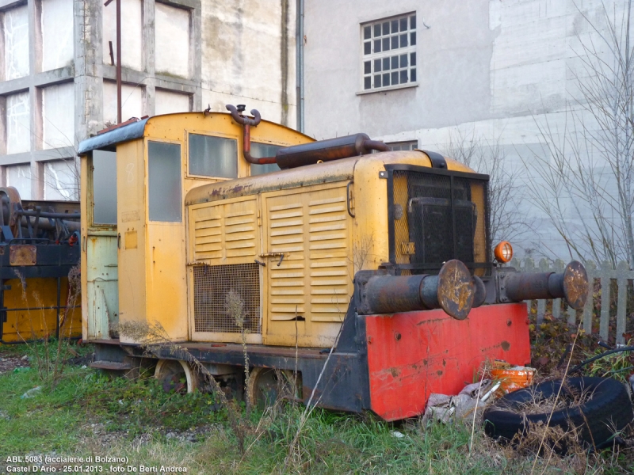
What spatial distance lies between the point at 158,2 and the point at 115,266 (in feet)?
37.2

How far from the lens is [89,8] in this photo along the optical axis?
50.1 ft

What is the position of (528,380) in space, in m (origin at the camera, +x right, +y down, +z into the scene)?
(1.54, 1.04, 4.88)

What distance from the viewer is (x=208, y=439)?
436 cm

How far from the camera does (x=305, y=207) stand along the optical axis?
17.2ft

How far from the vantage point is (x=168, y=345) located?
5566 millimetres

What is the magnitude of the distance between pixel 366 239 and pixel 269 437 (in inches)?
59.3

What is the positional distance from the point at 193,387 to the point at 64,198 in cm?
1168

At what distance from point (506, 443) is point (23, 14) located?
17.0 meters

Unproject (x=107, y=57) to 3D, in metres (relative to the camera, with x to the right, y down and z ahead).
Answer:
(-4.93, -4.24, 15.72)

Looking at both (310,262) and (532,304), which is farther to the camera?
(532,304)

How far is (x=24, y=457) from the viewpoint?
429 centimetres

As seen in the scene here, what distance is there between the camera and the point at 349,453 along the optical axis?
13.0ft

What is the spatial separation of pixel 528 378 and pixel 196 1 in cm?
1470

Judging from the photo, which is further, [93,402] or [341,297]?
[93,402]

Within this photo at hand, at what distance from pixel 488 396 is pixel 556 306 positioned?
128 inches

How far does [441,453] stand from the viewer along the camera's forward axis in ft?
12.8

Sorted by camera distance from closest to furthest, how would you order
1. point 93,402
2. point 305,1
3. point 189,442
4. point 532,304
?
point 189,442
point 93,402
point 532,304
point 305,1

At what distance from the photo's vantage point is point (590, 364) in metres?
6.27

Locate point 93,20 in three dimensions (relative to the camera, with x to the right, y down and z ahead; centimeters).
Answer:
(-510, -496, 1529)

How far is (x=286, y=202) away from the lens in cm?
539

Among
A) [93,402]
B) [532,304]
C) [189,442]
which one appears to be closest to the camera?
[189,442]

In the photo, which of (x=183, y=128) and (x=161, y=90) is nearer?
(x=183, y=128)
